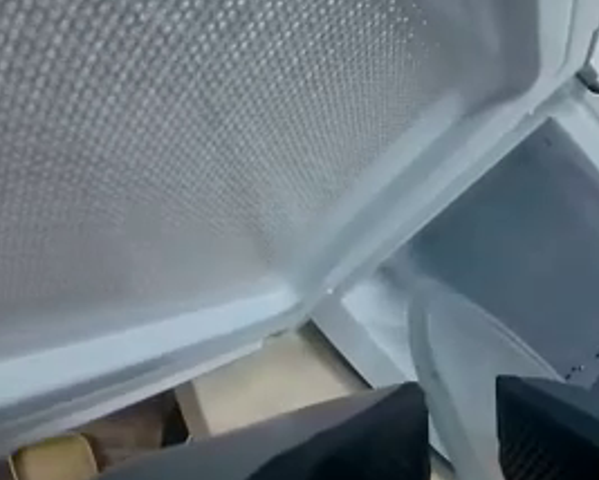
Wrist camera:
**How far back from the lens is point (x=523, y=324) (centimetres)? Reply in plain English.**
It's roughly 38.8 centimetres from the lens.

**Please report the distance between the lens and point (x=286, y=310). Measure in centimetres. Reply in plain English.**
Depth: 19.3 centimetres.

**What's the as-the-crow-flies distance from point (x=499, y=173) to point (x=194, y=434) (centimetres)? Reply in plain English.**
40.5 centimetres

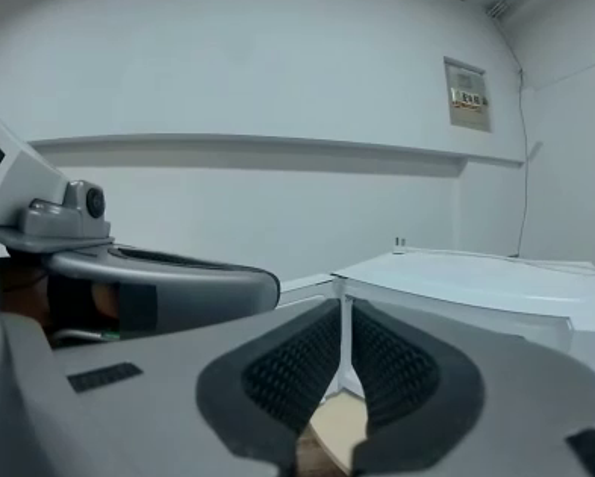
**How far back from the lens is point (x=444, y=46) (centimetres)? Reply in plain English.**
It's roughly 103.5 centimetres from the lens.

**Please report the distance between the lens and point (x=285, y=129). Measure in centimetres. Reply in plain English.**
Depth: 111.3 centimetres.

**What's the as-the-crow-flies distance from point (x=444, y=46) to point (x=285, y=129) (centimetres)? Reply in plain English.**
135.0 centimetres

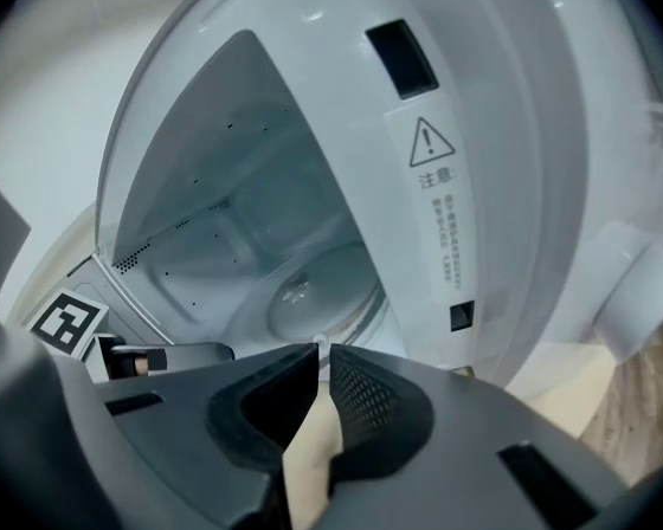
**How far back from the lens is point (x=323, y=256) (centimetres)? Reply in plain English.**
It's roughly 29.3 centimetres from the lens.

**Please report the distance between the lens and point (x=351, y=256). Measure in centimetres. Reply in plain English.**
Depth: 24.9 centimetres.

**What's the as-the-crow-flies distance from point (x=351, y=256) to point (x=166, y=308) (centimetres)? Reply in plain English.**
27.3 centimetres

